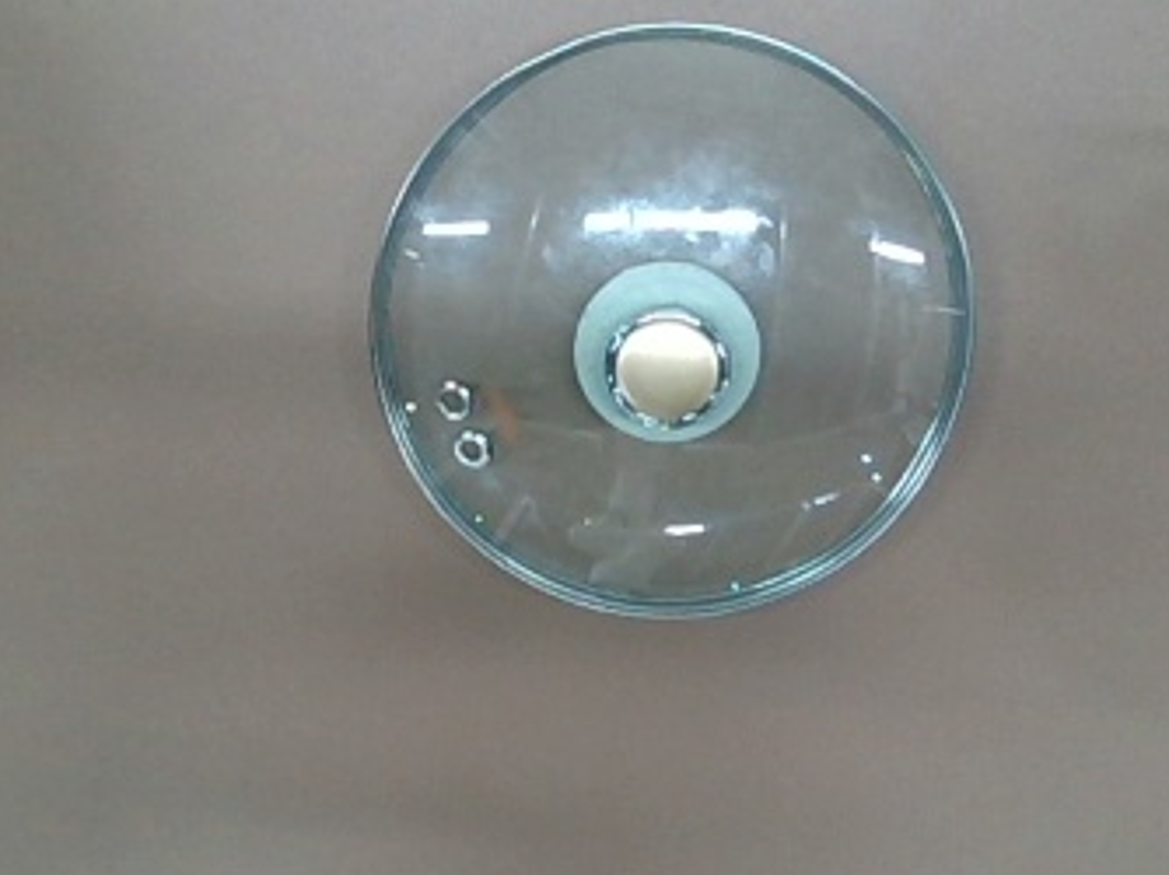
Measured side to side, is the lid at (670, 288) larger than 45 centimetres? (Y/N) N.
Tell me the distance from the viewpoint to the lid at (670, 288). 50.9 centimetres.
